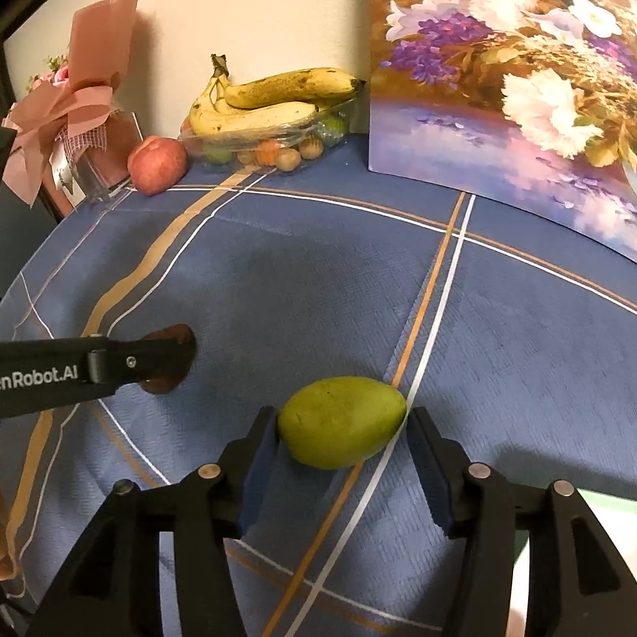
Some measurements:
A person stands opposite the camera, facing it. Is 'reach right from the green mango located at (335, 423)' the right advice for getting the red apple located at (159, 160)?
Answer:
yes
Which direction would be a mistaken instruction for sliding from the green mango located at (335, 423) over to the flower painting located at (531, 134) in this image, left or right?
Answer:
left
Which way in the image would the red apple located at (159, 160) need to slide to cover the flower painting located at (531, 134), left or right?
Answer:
right
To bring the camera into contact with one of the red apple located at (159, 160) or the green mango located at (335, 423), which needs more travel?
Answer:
the red apple
